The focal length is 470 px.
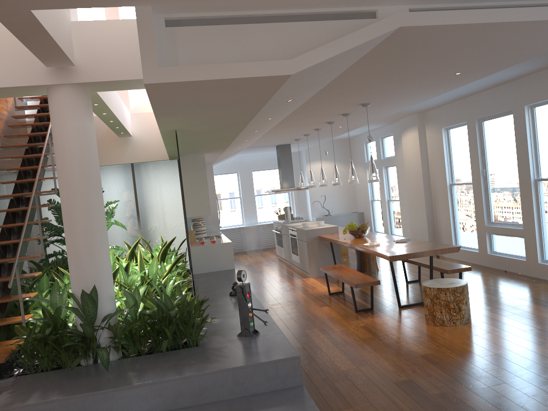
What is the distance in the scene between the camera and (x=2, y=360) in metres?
3.58

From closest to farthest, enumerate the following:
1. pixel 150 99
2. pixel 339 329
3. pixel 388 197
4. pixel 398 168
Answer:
pixel 150 99, pixel 339 329, pixel 398 168, pixel 388 197

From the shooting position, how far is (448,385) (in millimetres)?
3520

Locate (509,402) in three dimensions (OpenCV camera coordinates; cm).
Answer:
(158, 132, 318)

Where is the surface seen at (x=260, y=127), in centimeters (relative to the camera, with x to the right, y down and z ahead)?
(-17, -99, 605)

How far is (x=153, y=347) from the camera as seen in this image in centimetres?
393

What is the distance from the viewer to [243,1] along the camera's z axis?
2794 mm

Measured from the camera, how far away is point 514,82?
648 cm

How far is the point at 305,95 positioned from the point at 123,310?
258cm

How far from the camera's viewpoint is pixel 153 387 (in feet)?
10.6

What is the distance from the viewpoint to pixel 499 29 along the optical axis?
3.31 metres

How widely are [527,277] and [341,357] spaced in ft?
12.0

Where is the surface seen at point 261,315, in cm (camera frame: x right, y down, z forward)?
(-12, 108, 465)

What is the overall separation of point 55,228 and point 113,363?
143 inches

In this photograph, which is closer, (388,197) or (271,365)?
(271,365)

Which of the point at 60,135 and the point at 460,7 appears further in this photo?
the point at 60,135

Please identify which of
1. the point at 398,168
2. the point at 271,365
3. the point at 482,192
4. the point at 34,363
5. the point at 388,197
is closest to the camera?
the point at 271,365

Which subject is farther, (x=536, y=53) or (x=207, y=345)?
(x=536, y=53)

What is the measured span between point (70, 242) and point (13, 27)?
1644 millimetres

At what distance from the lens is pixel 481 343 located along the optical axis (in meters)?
4.29

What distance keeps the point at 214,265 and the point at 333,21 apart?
522 centimetres

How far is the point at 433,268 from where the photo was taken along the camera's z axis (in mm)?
6084

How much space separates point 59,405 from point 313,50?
2.82 m
